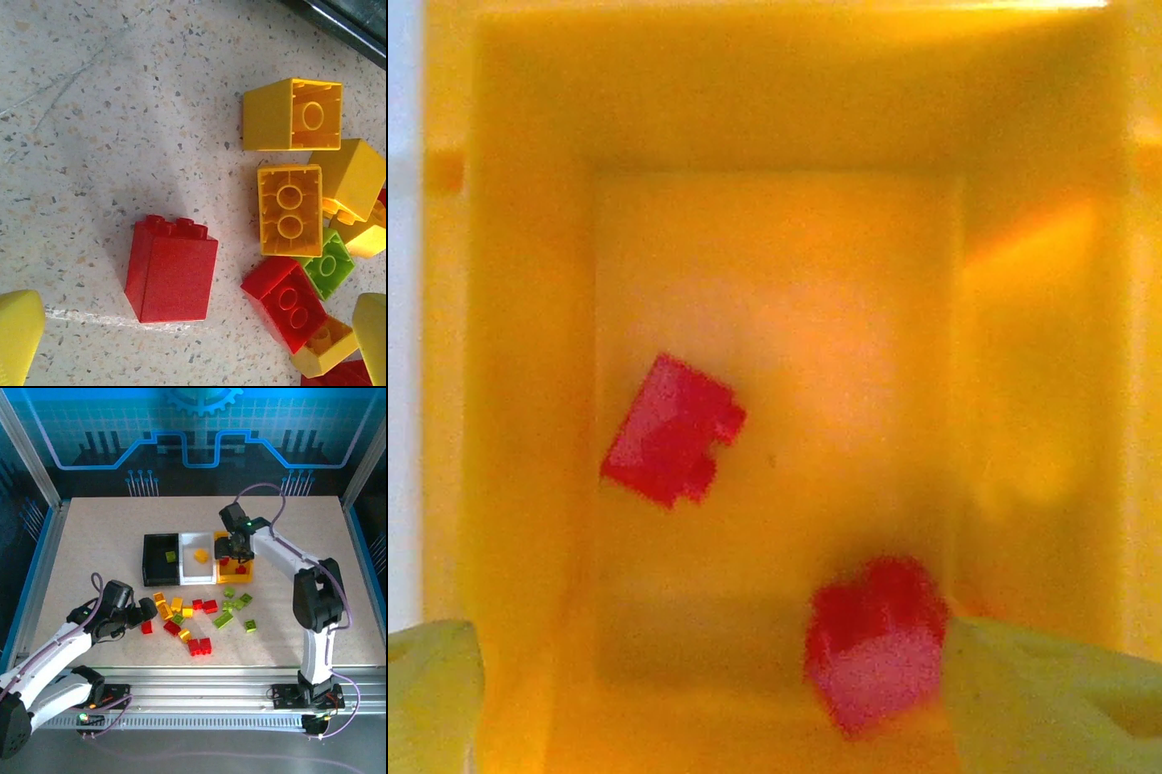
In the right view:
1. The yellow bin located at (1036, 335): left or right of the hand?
right
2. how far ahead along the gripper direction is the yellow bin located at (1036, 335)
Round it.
approximately 6 centimetres
